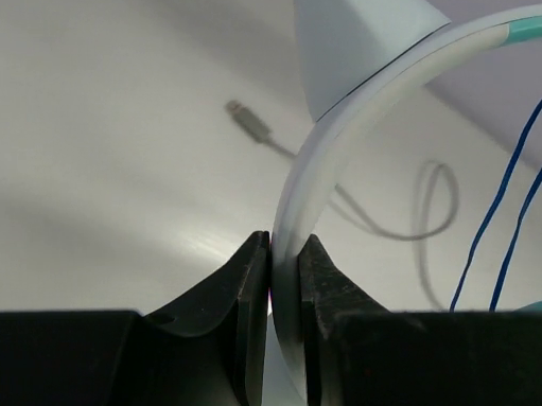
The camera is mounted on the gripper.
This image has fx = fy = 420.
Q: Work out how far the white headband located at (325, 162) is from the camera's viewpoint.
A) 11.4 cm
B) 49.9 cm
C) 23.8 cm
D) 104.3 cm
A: A)
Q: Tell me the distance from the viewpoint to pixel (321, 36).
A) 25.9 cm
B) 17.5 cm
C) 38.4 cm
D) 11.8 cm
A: D)
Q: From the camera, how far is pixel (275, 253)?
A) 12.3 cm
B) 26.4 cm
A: A)
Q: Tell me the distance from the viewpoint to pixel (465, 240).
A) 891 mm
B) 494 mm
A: B)
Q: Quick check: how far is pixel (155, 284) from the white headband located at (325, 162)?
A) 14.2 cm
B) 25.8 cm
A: B)
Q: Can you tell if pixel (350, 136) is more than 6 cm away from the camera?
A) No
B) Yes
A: B)
